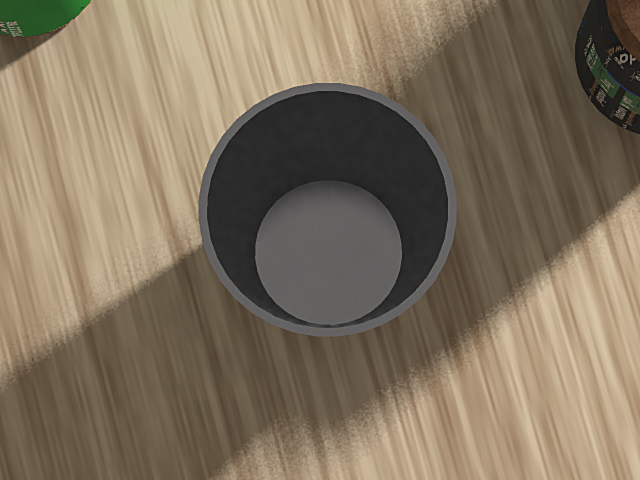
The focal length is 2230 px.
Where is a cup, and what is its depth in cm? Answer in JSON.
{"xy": [327, 209], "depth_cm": 86.8}
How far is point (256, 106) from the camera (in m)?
0.782
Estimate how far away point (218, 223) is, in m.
0.795
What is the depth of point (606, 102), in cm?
85.5
